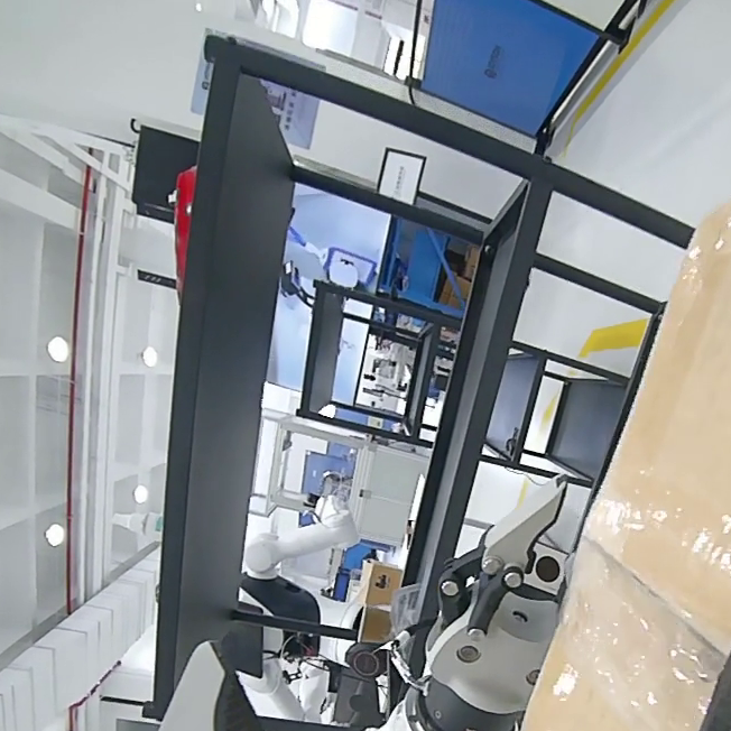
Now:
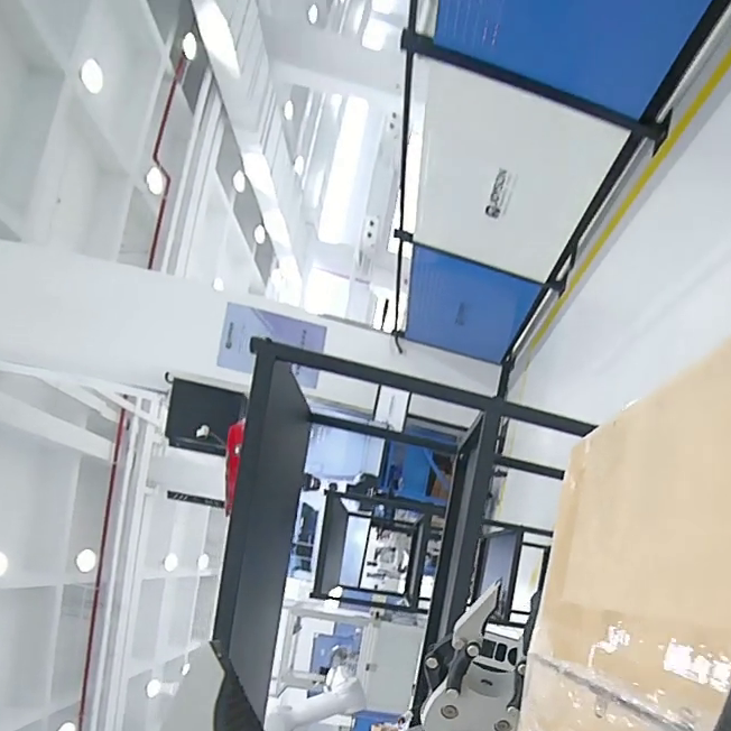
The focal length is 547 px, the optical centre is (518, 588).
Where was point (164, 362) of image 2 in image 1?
[130, 106]
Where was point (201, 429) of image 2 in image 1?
[173, 198]
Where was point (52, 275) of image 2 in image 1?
out of view
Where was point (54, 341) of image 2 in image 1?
[1, 79]
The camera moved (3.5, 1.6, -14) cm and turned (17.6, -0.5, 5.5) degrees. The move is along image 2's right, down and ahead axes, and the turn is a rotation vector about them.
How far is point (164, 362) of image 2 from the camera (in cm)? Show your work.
In image 1: (130, 106)
Lens distortion: too large to triangulate
Estimated depth ≈ 349.0 cm
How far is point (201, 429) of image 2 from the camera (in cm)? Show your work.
In image 1: (173, 198)
Lens distortion: too large to triangulate
Estimated depth ≈ 359.5 cm
